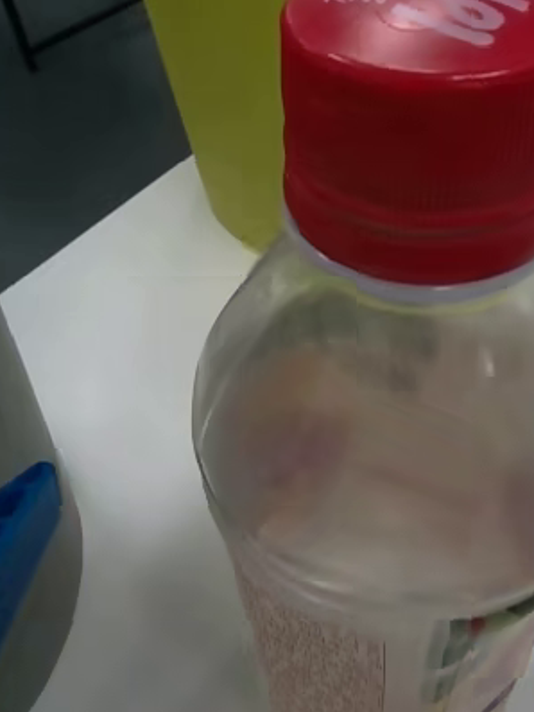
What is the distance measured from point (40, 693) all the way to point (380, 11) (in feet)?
0.776

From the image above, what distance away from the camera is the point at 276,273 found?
9.0 centimetres

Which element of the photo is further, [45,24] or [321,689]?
[45,24]

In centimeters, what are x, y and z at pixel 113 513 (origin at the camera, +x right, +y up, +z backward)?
(-5.6, -5.7, -27.4)

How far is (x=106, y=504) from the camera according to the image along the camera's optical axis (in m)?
0.277

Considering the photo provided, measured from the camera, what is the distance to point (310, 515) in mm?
93

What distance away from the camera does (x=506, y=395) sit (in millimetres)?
82

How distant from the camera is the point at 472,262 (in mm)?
68

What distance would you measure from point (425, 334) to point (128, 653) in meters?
0.201

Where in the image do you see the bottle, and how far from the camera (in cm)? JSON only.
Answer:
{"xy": [416, 456], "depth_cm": 8.5}

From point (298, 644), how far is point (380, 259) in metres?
0.081

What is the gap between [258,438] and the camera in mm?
95

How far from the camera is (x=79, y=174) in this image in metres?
1.628

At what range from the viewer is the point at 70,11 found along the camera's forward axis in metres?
2.120

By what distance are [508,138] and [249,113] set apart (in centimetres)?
24.1

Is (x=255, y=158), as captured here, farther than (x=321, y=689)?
Yes

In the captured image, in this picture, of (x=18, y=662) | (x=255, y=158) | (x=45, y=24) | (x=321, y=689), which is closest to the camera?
(x=321, y=689)

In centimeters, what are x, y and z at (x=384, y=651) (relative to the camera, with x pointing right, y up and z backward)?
(1.8, -4.4, -11.0)
